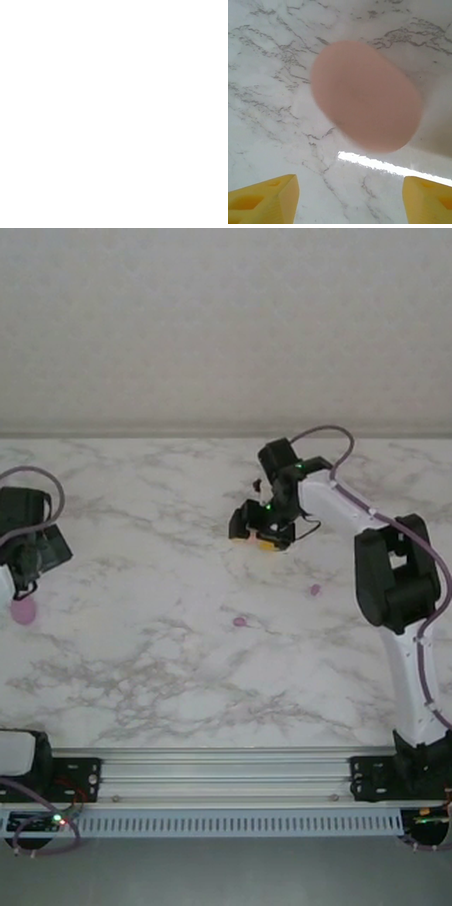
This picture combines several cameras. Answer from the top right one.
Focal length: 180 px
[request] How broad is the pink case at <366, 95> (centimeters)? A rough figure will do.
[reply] approx. 8 centimeters
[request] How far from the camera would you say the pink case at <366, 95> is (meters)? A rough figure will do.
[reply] approx. 0.11 meters
